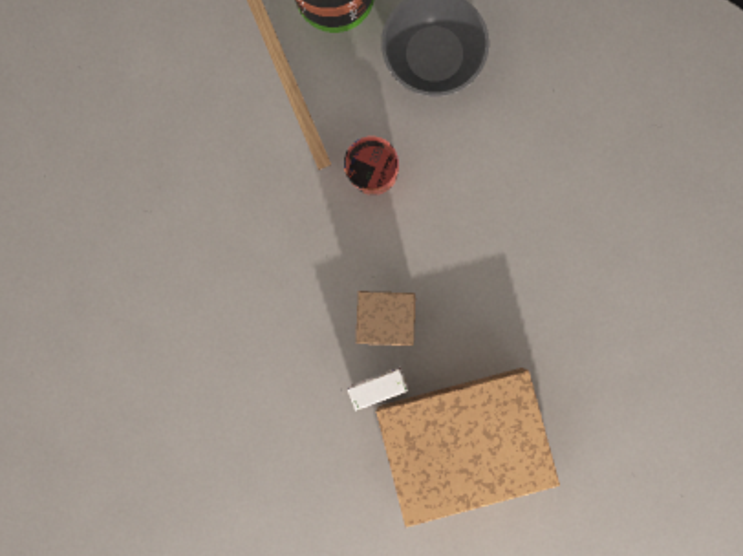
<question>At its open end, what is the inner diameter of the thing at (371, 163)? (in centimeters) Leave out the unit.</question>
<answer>3.9</answer>
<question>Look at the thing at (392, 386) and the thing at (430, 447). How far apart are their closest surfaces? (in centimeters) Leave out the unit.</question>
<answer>0.5</answer>
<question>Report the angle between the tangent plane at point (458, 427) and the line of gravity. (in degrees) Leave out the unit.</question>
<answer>90</answer>
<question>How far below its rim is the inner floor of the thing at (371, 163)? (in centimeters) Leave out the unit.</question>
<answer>3.0</answer>
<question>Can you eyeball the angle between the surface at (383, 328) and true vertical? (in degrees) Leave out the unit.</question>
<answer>90</answer>
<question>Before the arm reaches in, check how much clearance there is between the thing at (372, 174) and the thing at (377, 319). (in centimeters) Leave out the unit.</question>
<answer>7.8</answer>
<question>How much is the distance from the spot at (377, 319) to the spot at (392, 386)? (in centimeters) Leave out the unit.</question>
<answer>10.3</answer>
